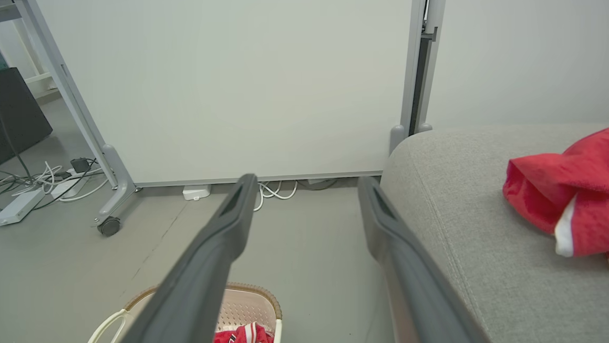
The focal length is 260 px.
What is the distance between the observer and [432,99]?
2.350ft

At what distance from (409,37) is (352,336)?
2.309 ft

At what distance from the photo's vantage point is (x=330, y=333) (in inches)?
20.62

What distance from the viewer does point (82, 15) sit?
0.639m

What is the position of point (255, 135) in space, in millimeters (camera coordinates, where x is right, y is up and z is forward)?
(-157, 113, 808)

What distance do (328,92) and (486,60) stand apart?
42.4cm

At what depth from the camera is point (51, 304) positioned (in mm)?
639

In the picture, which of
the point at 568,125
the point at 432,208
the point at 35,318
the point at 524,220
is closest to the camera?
the point at 524,220

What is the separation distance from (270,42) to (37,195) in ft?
3.915

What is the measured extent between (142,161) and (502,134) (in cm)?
101.5

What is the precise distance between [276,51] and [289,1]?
0.118 metres

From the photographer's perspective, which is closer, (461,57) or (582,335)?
(582,335)

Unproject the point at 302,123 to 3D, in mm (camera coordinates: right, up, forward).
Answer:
(-8, 144, 776)

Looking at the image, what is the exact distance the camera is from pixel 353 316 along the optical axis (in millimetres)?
549

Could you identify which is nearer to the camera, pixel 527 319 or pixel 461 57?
pixel 527 319

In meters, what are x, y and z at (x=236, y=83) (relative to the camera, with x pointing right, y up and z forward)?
(-0.192, 0.246, 0.719)

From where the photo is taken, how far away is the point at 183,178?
0.917m

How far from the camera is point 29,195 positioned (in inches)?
40.91

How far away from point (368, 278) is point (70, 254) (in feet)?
2.958

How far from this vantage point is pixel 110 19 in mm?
642

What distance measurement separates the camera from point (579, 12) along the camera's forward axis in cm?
56.3

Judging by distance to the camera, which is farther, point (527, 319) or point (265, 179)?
point (265, 179)

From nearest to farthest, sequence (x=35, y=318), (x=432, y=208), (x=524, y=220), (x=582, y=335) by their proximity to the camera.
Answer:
1. (x=582, y=335)
2. (x=524, y=220)
3. (x=432, y=208)
4. (x=35, y=318)
